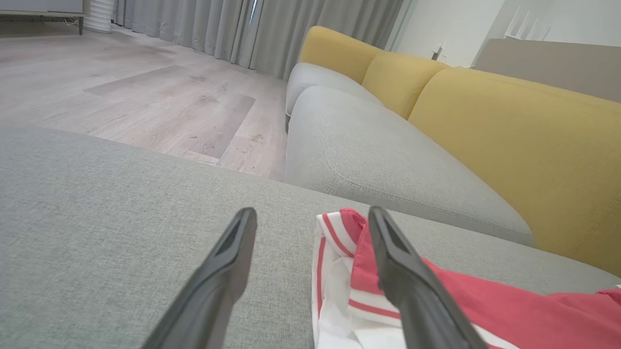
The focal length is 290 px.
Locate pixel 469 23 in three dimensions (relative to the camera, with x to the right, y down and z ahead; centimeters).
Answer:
(100.9, -95.9, 184.2)

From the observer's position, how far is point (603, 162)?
1.985 feet

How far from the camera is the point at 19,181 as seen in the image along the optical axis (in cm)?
21.8

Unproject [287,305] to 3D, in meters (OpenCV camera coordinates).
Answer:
(-0.016, 0.088, 0.186)

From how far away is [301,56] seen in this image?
2669 millimetres

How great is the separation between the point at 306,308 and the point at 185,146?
1.12 metres

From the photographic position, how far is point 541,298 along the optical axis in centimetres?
22.6

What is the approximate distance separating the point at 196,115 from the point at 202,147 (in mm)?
386

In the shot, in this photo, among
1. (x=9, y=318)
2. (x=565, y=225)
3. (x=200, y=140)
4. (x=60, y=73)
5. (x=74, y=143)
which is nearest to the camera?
(x=9, y=318)

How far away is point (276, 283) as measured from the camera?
0.20 metres

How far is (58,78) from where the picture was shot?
1346mm

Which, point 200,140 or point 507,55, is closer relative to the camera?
point 200,140

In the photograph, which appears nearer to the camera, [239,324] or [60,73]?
[239,324]

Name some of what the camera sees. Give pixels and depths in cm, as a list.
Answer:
- yellow backrest (521, 133): 84.4 cm
- wooden floor (111, 87): 146.7 cm

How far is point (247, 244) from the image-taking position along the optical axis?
0.09m

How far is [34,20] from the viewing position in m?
2.15

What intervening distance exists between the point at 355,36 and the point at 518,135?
2.90 metres

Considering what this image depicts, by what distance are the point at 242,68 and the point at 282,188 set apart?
126.37 inches
